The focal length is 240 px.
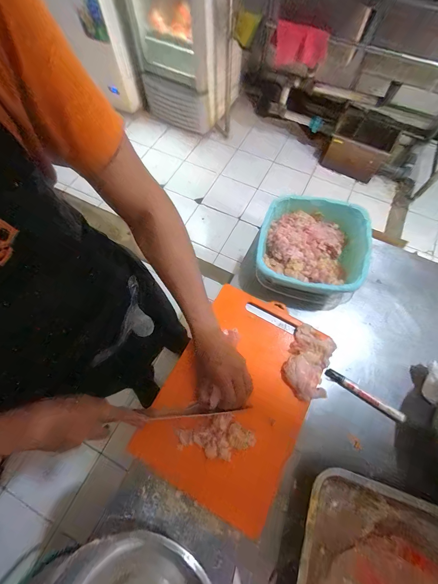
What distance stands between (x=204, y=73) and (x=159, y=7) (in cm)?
37.5

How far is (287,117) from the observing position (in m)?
1.792

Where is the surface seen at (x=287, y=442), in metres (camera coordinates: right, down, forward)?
(0.122, 0.270, 0.440)

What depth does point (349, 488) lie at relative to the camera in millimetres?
390

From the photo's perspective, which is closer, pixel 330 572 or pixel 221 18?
pixel 330 572

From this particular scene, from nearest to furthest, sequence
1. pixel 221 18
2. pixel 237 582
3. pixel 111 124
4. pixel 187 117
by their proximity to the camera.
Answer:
pixel 111 124 < pixel 237 582 < pixel 221 18 < pixel 187 117

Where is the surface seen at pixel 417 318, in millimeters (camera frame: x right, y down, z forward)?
(406, 54, 499)

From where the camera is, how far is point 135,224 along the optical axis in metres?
0.325

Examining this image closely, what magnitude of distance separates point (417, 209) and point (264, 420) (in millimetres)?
1940

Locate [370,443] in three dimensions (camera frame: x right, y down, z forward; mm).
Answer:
(258, 258, 416)

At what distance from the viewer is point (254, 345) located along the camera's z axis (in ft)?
1.612

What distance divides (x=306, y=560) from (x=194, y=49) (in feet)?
7.222

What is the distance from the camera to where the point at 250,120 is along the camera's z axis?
1895 millimetres

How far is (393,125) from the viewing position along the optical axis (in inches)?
72.05

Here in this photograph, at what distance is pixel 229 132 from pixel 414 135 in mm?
1344

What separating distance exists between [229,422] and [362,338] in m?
0.309

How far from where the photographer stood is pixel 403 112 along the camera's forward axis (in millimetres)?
1709

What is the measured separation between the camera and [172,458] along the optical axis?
426mm

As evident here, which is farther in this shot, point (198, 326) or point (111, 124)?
point (198, 326)

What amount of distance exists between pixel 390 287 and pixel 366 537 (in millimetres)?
440

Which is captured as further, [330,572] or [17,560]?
[17,560]

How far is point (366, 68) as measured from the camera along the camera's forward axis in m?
1.287

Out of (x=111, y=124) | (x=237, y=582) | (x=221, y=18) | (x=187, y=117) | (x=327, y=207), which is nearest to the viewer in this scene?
(x=111, y=124)
